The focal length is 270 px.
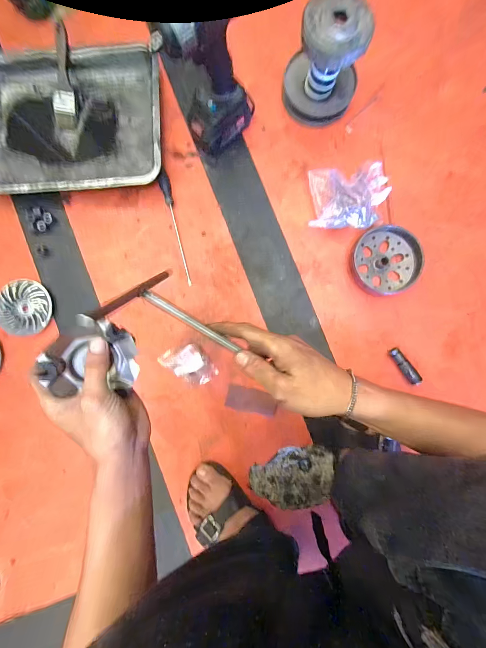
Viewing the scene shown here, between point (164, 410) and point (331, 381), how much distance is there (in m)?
0.40

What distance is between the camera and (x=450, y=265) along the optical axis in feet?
1.85

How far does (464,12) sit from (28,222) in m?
1.05

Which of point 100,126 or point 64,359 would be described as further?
point 100,126

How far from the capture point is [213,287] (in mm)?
574

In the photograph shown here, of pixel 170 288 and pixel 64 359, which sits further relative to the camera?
pixel 170 288

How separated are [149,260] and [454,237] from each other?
2.093ft

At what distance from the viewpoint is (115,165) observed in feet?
1.92

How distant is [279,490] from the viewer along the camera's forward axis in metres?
0.56

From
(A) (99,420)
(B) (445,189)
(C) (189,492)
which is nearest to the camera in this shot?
(A) (99,420)

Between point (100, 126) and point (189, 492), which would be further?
point (100, 126)

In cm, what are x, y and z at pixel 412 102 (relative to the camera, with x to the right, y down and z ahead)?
(36.6, -47.8, 59.3)

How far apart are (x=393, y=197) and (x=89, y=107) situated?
2.239ft

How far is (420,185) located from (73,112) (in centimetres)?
75.6

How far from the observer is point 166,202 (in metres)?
0.58

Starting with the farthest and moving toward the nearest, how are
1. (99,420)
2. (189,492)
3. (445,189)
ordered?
1. (445,189)
2. (189,492)
3. (99,420)

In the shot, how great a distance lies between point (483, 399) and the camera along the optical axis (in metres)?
0.53

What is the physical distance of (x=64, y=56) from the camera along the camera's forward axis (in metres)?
0.57

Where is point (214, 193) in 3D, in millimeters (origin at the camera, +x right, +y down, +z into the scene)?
(-60, -277, 582)

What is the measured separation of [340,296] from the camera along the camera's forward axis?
1.841 ft

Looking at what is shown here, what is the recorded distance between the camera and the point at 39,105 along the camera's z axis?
24.94 inches

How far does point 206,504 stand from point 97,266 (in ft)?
1.71

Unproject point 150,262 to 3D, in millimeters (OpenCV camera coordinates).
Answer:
(-194, -129, 580)
